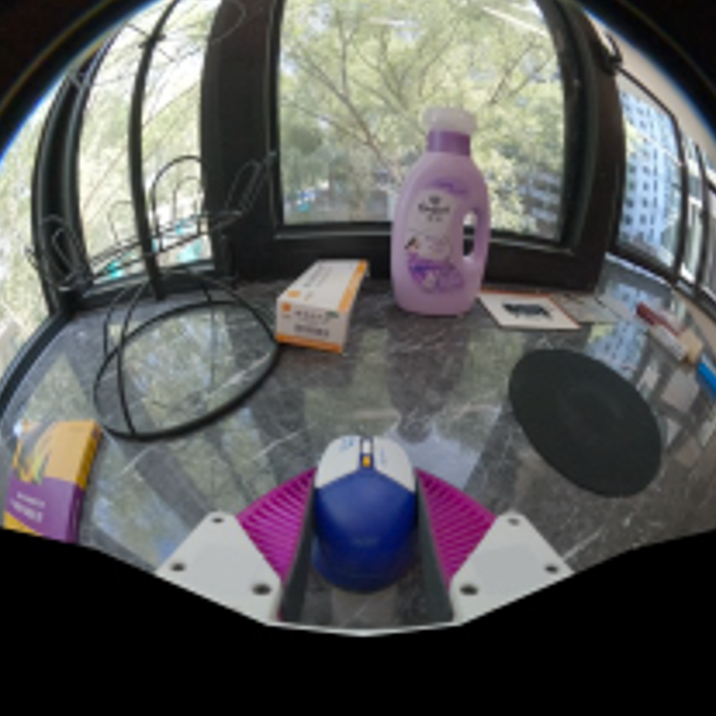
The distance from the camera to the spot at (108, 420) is 23 centimeters.
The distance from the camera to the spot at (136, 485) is 18 centimeters.
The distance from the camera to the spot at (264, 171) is 34 centimeters.
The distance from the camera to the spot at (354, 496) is 12 centimeters.
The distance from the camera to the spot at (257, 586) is 6 centimeters.
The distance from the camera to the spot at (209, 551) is 7 centimeters.
